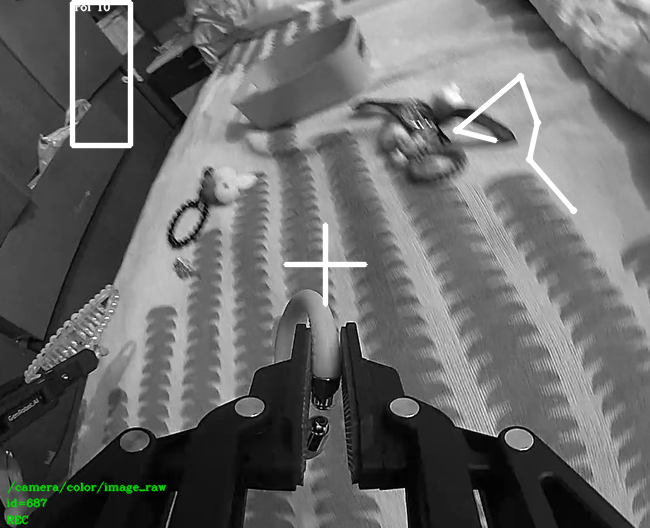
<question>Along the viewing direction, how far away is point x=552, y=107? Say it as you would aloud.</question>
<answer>twenty-nine centimetres</answer>
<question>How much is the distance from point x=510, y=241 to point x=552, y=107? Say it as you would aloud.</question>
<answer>sixteen centimetres</answer>
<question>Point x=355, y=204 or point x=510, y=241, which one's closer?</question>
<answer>point x=510, y=241</answer>
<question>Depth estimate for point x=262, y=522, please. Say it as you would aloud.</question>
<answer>twenty-two centimetres</answer>
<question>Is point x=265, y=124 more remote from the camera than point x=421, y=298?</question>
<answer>yes</answer>
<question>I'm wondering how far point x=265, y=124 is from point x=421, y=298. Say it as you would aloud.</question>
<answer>thirty-six centimetres</answer>
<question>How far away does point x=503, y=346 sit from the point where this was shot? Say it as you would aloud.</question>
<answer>twenty centimetres</answer>
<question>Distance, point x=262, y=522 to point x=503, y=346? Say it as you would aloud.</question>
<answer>twenty centimetres</answer>
